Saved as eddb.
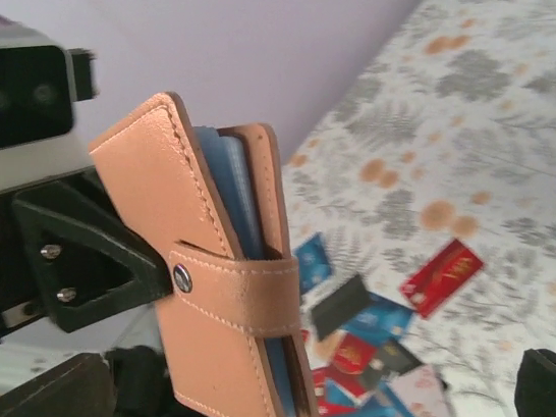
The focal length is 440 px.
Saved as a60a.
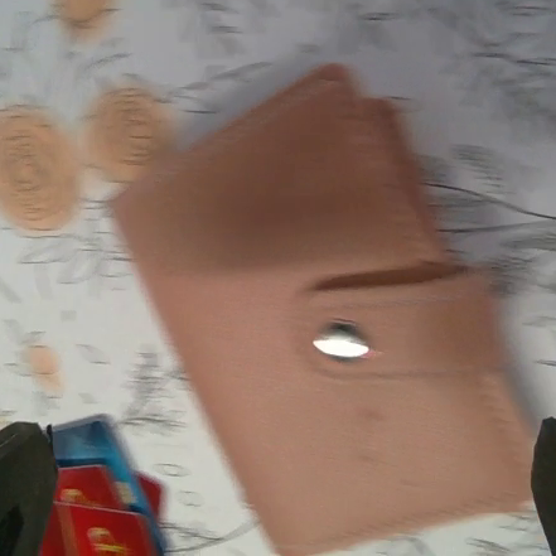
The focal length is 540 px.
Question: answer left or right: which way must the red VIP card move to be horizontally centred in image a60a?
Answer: Right

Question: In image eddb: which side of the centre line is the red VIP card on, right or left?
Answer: Right

